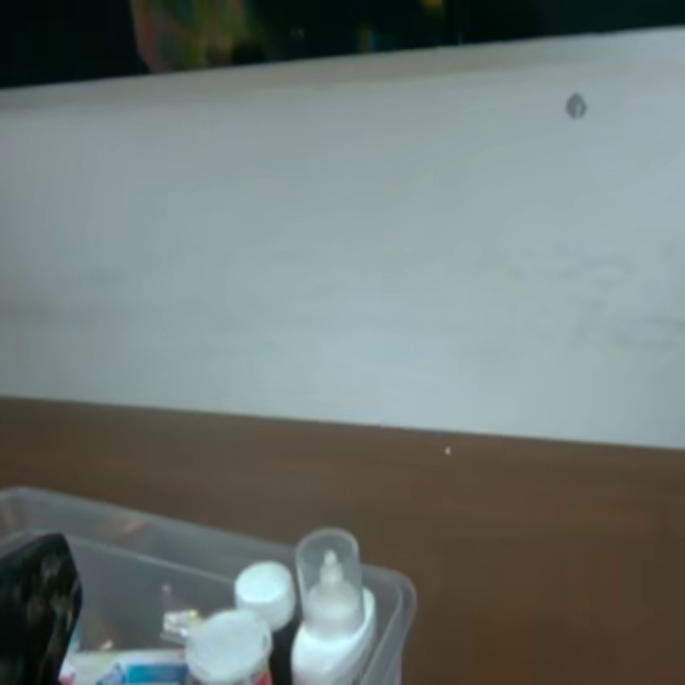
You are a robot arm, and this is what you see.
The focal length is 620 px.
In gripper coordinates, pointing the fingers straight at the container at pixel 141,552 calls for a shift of 6.2 inches to the left and 9.0 inches down.
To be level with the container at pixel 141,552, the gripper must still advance 9.5 inches.
